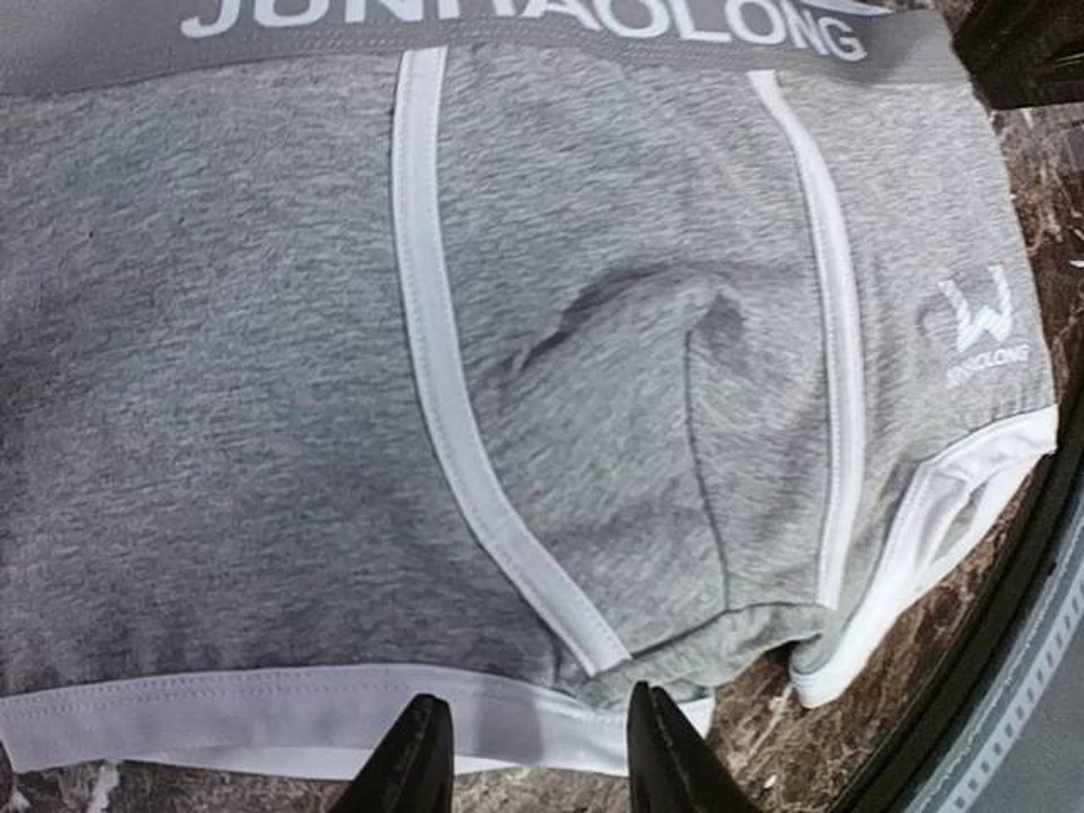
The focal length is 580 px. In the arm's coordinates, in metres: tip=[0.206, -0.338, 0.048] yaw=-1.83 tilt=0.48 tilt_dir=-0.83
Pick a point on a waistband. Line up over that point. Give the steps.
Waistband: pixel (717, 34)
Where the gripper would land: (505, 655)
Gap right in the picture ≈ 0.065 m
Gap up in the picture ≈ 0.159 m
Picture right, in the arm's axes = (cos(yaw), sin(yaw)) = (cos(-1.83), sin(-1.83)) = (-0.256, -0.967)
Picture up, in the arm's axes = (-sin(yaw), cos(yaw)) = (0.967, -0.256)
Move = gap right · picture right + gap up · picture up = 0.065 · (-0.256, -0.967) + 0.159 · (0.967, -0.256) = (0.137, -0.104) m
Target = tip + move = (0.206, -0.338) + (0.137, -0.104) = (0.343, -0.442) m
Distance to move = √(0.137² + (-0.104)²) = 0.172 m
Lined up before the move (within 0.02 m)? 0.172 ≥ 0.02, so no
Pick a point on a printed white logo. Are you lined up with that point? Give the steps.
Printed white logo: pixel (995, 322)
Where the gripper would land: (505, 655)
Gap right in the picture ≈ 0.183 m
Gap up in the picture ≈ 0.081 m
Picture right, in the arm's axes = (cos(yaw), sin(yaw)) = (cos(-1.83), sin(-1.83)) = (-0.256, -0.967)
Picture up, in the arm's axes = (-sin(yaw), cos(yaw)) = (0.967, -0.256)
Move = gap right · picture right + gap up · picture up = 0.183 · (-0.256, -0.967) + 0.081 · (0.967, -0.256) = (0.031, -0.198) m
Target = tip + move = (0.206, -0.338) + (0.031, -0.198) = (0.237, -0.536) m
Distance to move = √(0.031² + (-0.198)²) = 0.200 m
Lined up (within 0.02 m)? 0.200 ≥ 0.02, so no
